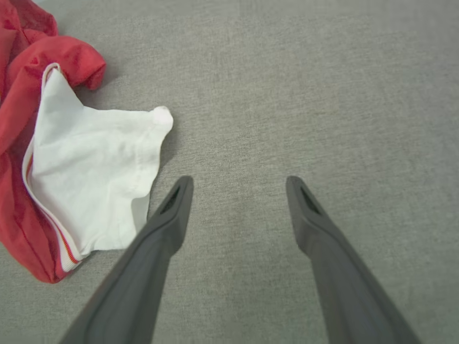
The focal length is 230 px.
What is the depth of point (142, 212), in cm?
17.2
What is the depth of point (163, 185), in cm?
17.6
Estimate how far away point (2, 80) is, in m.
0.188
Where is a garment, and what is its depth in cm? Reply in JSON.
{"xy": [91, 163], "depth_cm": 17.4}
